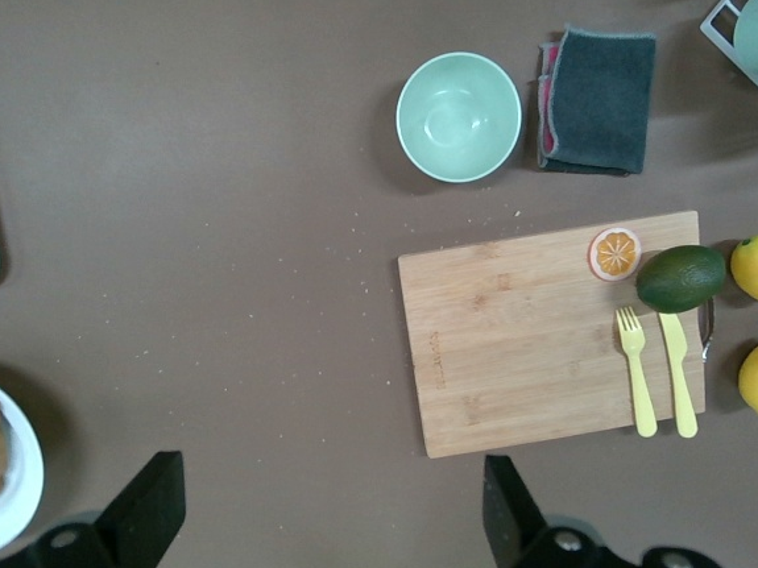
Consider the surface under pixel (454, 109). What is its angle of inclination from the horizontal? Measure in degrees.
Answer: 12 degrees
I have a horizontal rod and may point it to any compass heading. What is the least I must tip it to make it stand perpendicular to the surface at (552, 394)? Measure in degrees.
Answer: 89 degrees
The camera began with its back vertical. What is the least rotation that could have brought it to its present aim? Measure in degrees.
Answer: 80 degrees
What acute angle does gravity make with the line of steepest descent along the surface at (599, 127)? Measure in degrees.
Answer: 75 degrees
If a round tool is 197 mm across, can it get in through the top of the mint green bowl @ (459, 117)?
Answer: no
